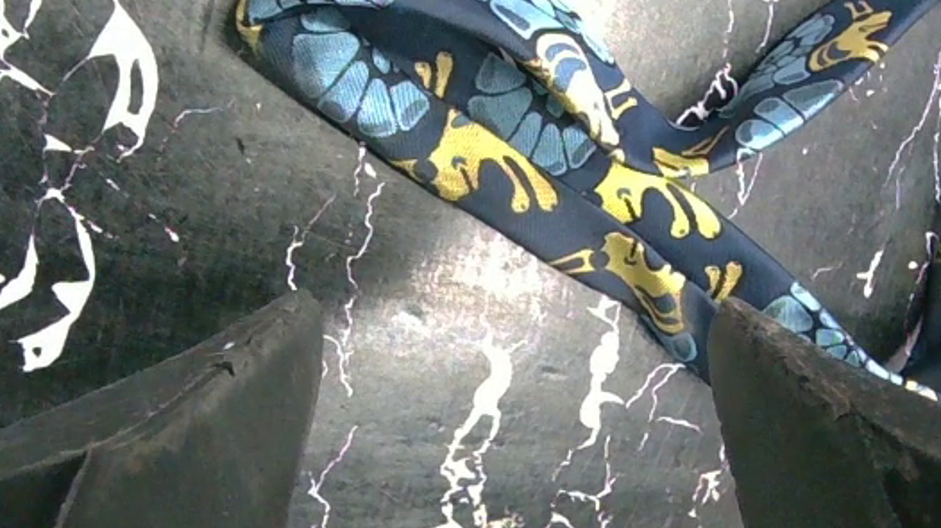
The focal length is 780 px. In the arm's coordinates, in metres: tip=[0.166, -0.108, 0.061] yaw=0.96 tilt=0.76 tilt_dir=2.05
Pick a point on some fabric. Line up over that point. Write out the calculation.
Fabric: pixel (503, 138)
Going straight down, the gripper lands at: (434, 253)
Offset right in the image ≈ 0.015 m
Offset up in the image ≈ 0.029 m
Image right, in the arm's axes = (cos(yaw), sin(yaw)) = (cos(0.96), sin(0.96)) = (0.574, 0.819)
Image up, in the arm's axes = (-sin(yaw), cos(yaw)) = (-0.819, 0.574)
Move = offset right × image right + offset up × image up = 0.015 × (0.574, 0.819) + 0.029 × (-0.819, 0.574) = (-0.015, 0.029) m
New position = tip + move = (0.166, -0.108) + (-0.015, 0.029) = (0.151, -0.079) m
Length of the move = √((-0.015)² + 0.029²) = 0.033 m
Already lined up (within 0.02 m)? 0.033 ≥ 0.02, so no
